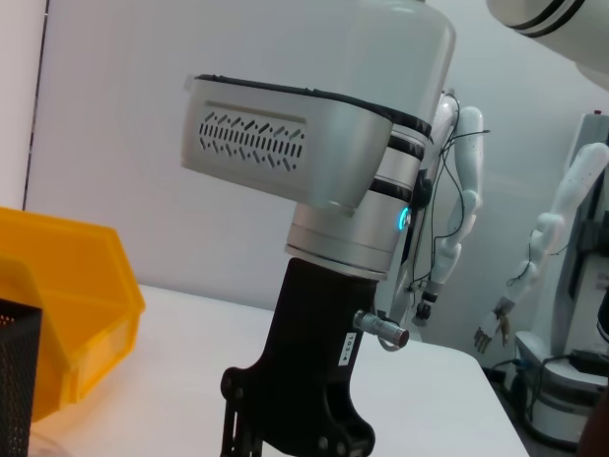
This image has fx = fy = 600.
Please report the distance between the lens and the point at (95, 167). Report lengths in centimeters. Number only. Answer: 76
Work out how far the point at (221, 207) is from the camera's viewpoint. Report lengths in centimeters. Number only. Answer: 76
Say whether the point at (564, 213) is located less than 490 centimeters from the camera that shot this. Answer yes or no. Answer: Yes.
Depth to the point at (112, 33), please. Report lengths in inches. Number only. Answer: 29
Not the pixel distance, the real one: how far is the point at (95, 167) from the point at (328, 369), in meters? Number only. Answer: 0.58
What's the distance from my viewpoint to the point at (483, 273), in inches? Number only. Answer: 113
